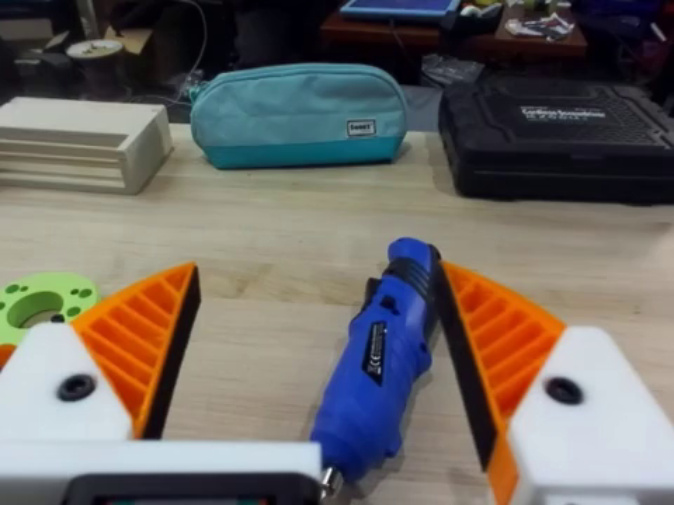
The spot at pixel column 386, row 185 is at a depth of 545 mm.
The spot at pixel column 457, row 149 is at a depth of 519 mm.
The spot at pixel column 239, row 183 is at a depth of 543 mm.
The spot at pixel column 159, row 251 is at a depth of 448 mm.
